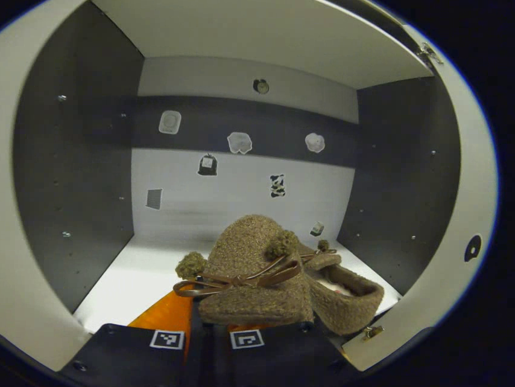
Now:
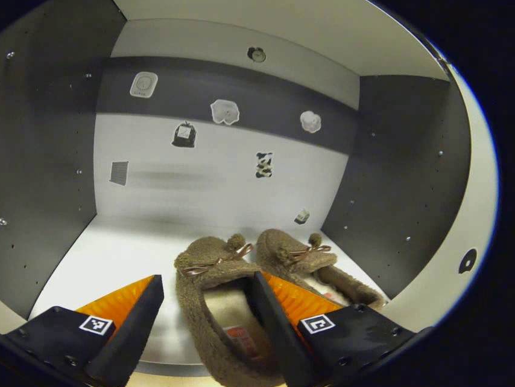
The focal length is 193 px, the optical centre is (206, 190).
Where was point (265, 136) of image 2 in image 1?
[276, 161]
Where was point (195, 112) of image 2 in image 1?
[215, 145]
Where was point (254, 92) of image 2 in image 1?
[262, 123]
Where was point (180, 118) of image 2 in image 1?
[203, 150]
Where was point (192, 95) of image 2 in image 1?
[210, 130]
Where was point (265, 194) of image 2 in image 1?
[281, 211]
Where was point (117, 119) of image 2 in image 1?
[149, 153]
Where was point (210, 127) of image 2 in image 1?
[228, 157]
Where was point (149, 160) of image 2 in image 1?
[179, 188]
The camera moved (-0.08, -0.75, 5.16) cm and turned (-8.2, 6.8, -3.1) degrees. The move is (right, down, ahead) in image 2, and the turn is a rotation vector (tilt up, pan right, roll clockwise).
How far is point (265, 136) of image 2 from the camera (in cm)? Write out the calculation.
In image 1: (276, 161)
Lens distortion: too large to triangulate
Depth ≈ 28.9 cm
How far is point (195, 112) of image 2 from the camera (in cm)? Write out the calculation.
In image 1: (215, 145)
Lens distortion: too large to triangulate
Depth ≈ 26.3 cm
